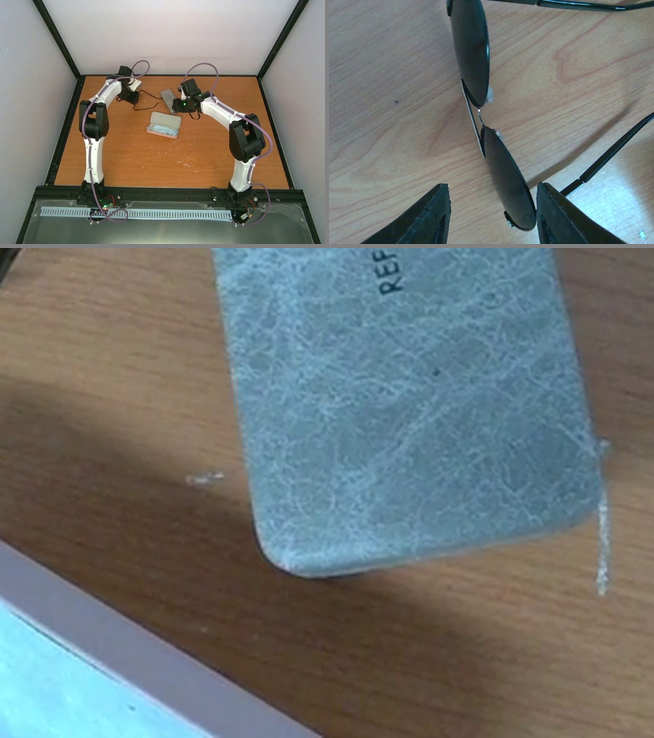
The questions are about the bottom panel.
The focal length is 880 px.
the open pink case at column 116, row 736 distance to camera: 7.5 inches.
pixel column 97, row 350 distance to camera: 8.8 inches.
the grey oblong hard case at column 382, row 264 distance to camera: 6.7 inches.
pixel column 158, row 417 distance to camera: 8.6 inches.
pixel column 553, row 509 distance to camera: 6.3 inches.
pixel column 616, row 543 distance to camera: 7.4 inches.
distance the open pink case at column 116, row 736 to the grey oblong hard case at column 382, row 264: 4.5 inches.
